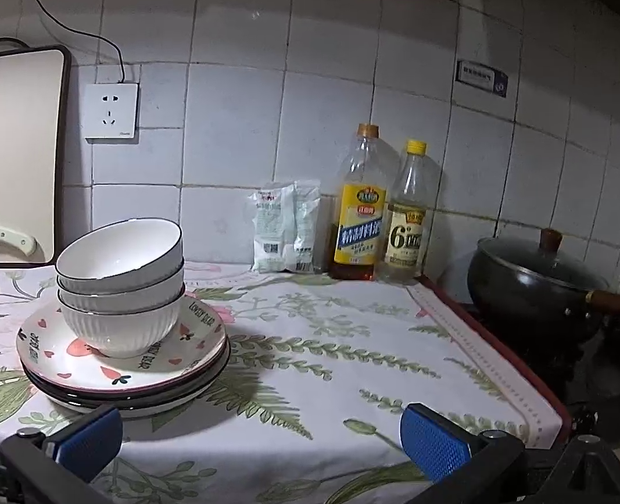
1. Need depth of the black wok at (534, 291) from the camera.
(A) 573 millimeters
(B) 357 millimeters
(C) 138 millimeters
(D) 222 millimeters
A
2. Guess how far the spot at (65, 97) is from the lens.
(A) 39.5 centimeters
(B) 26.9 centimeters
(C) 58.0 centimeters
C
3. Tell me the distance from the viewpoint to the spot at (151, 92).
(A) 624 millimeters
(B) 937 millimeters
A
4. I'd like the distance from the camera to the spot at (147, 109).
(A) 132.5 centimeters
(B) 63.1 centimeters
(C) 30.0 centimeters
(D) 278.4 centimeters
B
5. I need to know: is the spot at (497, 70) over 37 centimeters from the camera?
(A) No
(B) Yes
B
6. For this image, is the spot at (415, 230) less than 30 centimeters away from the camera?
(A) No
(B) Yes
A
